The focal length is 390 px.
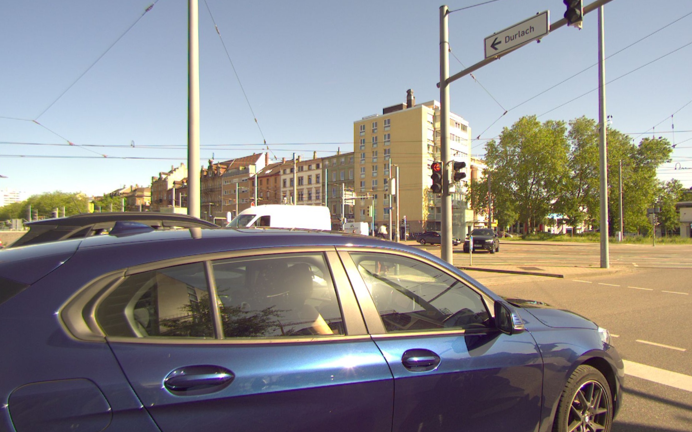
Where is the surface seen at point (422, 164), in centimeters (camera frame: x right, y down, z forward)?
(1364, -876, 6886)

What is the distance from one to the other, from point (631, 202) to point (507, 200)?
61.1ft

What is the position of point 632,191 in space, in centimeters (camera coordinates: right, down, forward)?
(4586, -368, 6261)

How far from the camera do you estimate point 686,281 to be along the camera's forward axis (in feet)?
35.7

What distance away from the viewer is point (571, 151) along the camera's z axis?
203ft

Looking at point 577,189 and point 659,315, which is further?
point 577,189

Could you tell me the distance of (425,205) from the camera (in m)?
69.5

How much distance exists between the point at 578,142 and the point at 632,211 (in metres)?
13.6

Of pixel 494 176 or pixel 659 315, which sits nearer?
pixel 659 315

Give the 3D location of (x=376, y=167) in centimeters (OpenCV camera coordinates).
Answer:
(585, -892, 7448)

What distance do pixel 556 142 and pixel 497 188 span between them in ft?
36.1

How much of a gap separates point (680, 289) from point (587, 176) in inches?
2310

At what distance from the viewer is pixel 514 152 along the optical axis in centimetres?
6718

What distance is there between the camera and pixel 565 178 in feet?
202

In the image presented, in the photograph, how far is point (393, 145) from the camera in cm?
7191

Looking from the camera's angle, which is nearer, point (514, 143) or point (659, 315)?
point (659, 315)

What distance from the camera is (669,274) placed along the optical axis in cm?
1228

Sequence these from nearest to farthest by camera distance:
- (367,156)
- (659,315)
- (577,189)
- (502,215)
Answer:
1. (659,315)
2. (502,215)
3. (577,189)
4. (367,156)

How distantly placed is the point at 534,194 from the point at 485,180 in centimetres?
773

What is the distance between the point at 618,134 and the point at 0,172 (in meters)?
88.5

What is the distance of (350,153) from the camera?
79.2 metres

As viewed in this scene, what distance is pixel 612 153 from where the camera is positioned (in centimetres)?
6147

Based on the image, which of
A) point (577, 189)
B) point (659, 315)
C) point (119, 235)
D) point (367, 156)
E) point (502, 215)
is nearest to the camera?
point (119, 235)
